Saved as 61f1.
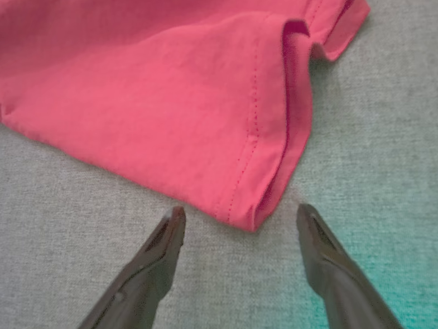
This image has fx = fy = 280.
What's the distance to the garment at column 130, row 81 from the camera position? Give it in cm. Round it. 16
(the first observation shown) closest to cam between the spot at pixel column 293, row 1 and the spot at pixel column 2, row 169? spot at pixel column 293, row 1
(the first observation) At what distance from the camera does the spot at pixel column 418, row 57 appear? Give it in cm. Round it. 12
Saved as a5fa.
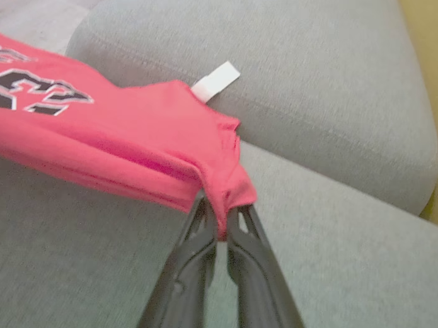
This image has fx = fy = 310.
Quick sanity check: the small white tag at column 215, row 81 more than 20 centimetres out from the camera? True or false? True.
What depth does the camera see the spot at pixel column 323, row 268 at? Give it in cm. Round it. 21
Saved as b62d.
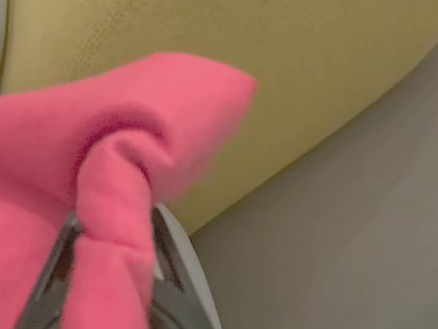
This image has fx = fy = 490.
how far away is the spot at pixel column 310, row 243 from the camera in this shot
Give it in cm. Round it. 54
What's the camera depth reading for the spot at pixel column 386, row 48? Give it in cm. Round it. 46
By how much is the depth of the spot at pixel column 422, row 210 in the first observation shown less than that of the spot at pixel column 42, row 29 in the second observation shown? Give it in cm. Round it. 84
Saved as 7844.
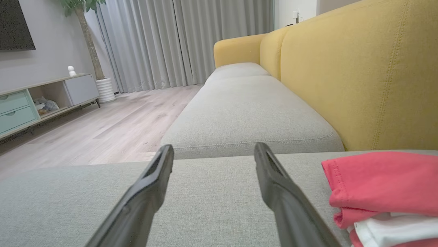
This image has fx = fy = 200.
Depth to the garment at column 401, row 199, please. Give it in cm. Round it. 18
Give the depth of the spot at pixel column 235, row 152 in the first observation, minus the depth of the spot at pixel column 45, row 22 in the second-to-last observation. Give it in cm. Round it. -31
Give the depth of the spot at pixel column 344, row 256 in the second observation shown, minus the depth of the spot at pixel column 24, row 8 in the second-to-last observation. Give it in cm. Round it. -25
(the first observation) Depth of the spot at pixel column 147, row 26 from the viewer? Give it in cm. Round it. 17
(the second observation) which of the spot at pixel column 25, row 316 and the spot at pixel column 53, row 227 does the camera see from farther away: spot at pixel column 53, row 227
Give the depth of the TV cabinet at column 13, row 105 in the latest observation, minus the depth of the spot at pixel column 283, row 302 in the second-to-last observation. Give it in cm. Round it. 113
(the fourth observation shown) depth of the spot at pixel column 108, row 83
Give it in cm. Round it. 307
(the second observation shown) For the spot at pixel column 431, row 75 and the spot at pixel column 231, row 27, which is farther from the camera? spot at pixel column 431, row 75
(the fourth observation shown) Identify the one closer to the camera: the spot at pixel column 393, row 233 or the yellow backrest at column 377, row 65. spot at pixel column 393, row 233
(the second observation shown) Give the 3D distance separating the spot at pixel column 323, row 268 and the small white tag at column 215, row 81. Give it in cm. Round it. 26
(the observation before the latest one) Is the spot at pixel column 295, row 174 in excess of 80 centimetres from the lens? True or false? False.
